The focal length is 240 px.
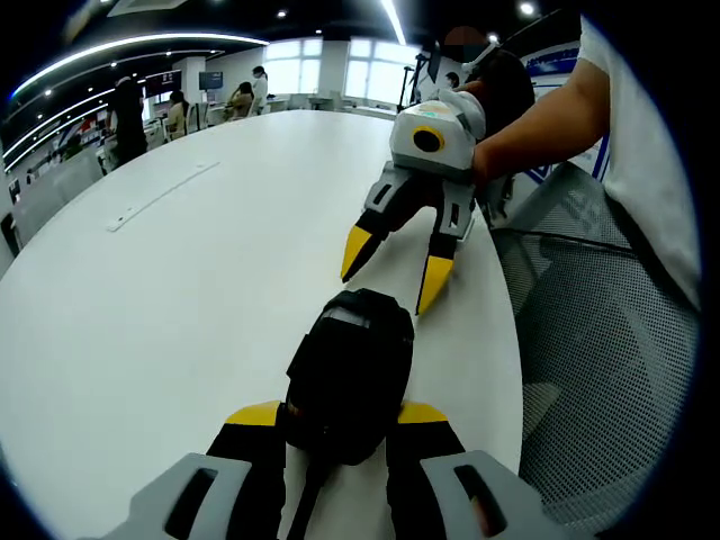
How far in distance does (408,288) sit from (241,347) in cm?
16.2

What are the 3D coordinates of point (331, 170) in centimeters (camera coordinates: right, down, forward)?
(-3.2, -22.9, 43.7)

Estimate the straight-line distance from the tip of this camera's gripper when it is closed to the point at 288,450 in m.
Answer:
0.060

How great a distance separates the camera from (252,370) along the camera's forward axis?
0.508ft

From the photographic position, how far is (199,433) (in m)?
0.114

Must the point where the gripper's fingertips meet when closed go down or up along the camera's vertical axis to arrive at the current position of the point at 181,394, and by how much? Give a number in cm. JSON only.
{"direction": "down", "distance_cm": 2.0}

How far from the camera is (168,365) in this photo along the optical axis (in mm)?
141

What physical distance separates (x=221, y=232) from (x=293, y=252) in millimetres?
103

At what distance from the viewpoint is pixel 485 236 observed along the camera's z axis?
33.7 cm

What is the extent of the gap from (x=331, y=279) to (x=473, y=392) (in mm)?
162

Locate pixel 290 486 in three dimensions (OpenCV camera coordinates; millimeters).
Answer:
(-34, 122, 104)

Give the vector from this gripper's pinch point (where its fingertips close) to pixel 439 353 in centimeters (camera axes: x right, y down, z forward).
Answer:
(7.3, -0.2, 6.7)

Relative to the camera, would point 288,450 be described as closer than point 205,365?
Yes

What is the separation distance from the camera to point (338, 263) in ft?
0.799

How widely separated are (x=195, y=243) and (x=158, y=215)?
0.457 feet

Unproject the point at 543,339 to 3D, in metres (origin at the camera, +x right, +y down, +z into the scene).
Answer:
(0.220, 0.060, 0.196)

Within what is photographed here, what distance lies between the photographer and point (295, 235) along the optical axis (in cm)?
26.9

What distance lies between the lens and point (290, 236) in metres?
0.266

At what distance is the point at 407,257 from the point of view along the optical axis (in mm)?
266

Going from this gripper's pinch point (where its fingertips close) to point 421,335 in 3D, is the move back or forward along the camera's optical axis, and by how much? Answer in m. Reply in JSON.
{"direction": "forward", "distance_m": 0.079}

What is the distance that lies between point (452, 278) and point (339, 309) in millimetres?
199

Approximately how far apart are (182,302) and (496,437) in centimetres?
29.3

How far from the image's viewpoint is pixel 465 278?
25.4 cm

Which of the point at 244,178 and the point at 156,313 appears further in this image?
the point at 244,178

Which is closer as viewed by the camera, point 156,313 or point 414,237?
point 156,313

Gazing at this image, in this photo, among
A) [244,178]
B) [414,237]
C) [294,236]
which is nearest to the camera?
[294,236]

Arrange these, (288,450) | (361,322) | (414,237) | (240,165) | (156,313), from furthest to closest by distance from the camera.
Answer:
(240,165), (414,237), (156,313), (288,450), (361,322)
